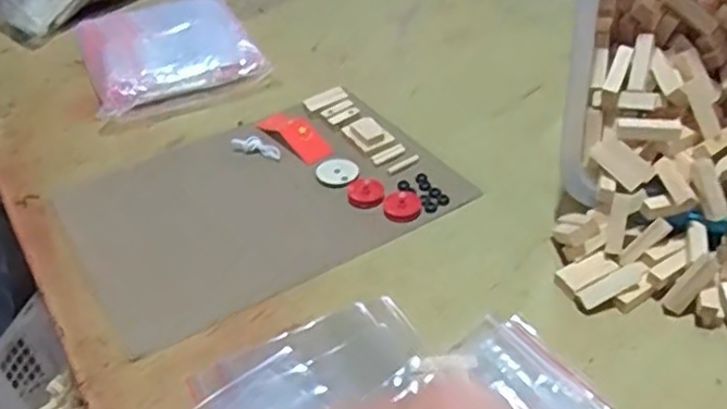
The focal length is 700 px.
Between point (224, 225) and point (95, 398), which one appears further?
point (224, 225)

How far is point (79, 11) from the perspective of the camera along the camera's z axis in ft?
2.900

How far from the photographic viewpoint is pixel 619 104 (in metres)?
0.485

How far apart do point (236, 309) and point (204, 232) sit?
0.261 feet

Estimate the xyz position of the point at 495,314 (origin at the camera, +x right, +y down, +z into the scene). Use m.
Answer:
(0.086, 0.072, 0.455)

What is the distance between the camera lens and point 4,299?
130.3 centimetres

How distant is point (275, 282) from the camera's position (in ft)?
1.620

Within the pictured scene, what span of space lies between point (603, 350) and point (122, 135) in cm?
47.0

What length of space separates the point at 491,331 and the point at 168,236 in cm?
25.0

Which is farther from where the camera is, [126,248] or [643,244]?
[126,248]

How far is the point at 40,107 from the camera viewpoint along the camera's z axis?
73.6 cm

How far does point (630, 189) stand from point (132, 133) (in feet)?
1.473

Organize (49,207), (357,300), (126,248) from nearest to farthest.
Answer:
(357,300) → (126,248) → (49,207)

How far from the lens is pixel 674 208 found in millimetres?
460

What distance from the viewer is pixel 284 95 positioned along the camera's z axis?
71.7 centimetres

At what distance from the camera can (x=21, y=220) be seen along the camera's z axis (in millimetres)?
583

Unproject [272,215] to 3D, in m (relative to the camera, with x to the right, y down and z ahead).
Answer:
(-0.071, 0.009, 0.551)

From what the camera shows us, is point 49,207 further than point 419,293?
Yes

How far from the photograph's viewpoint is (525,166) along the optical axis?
0.577m

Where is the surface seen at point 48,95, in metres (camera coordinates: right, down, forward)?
(-0.339, -0.118, 0.754)

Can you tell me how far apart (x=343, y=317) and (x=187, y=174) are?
215mm

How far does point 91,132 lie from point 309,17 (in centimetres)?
29.2

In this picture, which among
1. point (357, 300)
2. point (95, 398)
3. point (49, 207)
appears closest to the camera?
point (95, 398)
